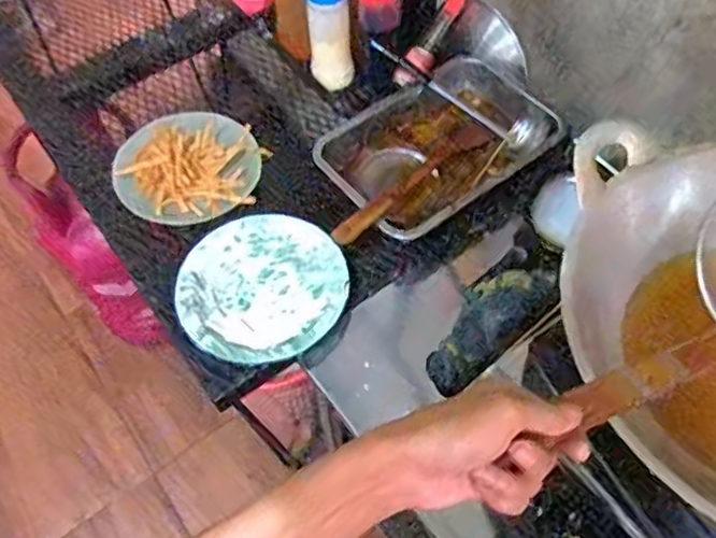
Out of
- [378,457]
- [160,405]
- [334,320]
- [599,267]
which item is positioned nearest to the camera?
[378,457]

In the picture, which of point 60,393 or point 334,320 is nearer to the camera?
point 334,320

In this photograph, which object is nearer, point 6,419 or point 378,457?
point 378,457

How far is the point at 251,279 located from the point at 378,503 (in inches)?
21.27

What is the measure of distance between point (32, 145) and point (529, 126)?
102.1 centimetres

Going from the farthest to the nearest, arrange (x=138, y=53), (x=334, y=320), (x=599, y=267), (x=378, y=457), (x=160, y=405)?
(x=160, y=405), (x=138, y=53), (x=334, y=320), (x=599, y=267), (x=378, y=457)

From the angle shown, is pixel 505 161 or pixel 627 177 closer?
pixel 627 177

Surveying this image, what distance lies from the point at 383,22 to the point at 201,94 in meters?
0.35

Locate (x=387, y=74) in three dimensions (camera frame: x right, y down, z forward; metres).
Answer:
(0.048, -0.312, 1.073)

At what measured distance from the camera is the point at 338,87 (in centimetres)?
108.8

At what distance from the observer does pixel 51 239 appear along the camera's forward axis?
5.094ft

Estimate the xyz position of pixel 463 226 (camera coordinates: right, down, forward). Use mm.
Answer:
(143, -58, 904)

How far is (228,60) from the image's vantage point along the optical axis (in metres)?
1.15

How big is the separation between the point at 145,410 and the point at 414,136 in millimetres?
1072

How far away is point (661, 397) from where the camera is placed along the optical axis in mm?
625

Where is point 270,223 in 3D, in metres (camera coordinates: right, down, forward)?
(-0.119, -0.062, 0.903)

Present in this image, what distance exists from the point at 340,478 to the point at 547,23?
2.474 ft

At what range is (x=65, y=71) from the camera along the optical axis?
1.20m

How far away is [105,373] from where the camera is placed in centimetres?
167.8

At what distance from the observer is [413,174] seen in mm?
912

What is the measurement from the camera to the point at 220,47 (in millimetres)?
1153

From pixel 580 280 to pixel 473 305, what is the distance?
10.58 inches

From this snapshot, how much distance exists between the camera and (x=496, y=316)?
80.4cm
